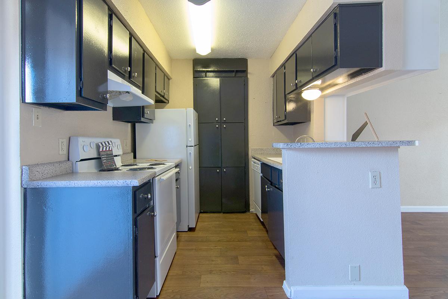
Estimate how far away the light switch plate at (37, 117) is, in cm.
139.8
